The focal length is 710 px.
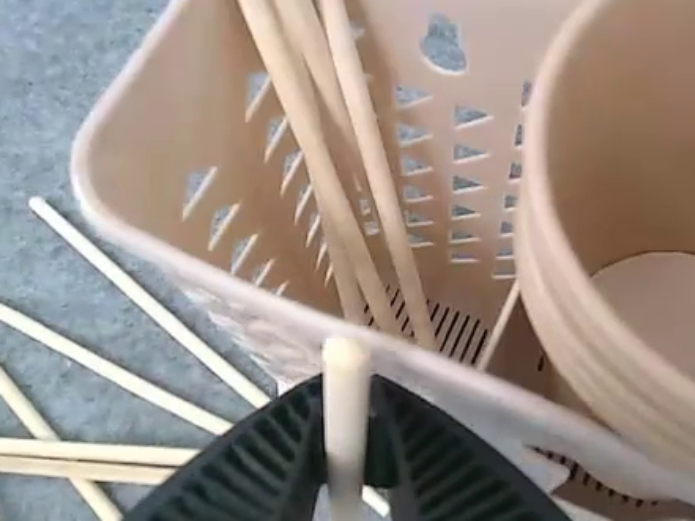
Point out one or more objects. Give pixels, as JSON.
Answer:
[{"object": "paper cups", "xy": [680, 134]}]

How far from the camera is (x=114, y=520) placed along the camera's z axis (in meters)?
0.247

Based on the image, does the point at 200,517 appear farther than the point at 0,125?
No

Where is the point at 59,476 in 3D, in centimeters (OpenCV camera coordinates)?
(-9.9, 7.5, 25.6)

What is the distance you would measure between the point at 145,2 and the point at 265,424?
282mm

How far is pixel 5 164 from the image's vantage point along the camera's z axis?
314 mm

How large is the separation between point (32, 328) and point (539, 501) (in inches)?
9.34

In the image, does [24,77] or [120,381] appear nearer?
[120,381]

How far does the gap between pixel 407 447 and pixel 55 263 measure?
22.2 cm

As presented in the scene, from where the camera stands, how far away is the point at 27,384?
272 mm

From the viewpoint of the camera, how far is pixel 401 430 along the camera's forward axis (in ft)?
0.369

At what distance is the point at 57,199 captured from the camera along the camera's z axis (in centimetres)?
30.4

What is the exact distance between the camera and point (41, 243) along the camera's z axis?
29.7cm

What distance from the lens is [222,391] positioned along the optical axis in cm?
26.2

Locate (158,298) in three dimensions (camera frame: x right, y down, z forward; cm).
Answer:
(-7.2, 1.5, 28.0)

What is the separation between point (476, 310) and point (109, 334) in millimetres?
138

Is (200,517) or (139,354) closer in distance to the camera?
(200,517)

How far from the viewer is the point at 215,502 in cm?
9.5
